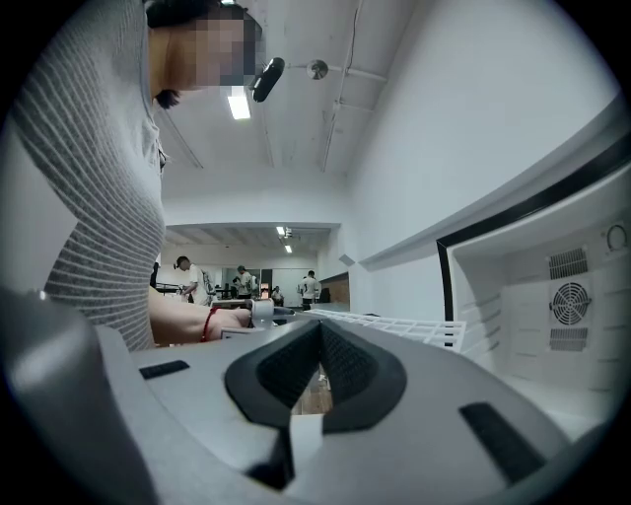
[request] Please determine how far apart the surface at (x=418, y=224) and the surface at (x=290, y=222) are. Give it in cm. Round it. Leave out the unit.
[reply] 177
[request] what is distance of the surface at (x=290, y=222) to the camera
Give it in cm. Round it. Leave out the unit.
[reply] 227
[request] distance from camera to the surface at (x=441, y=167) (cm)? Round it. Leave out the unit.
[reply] 70
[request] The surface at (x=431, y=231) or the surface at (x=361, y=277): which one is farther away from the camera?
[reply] surface at (x=361, y=277)
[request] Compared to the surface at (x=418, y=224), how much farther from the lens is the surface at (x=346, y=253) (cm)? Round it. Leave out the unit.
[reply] 119
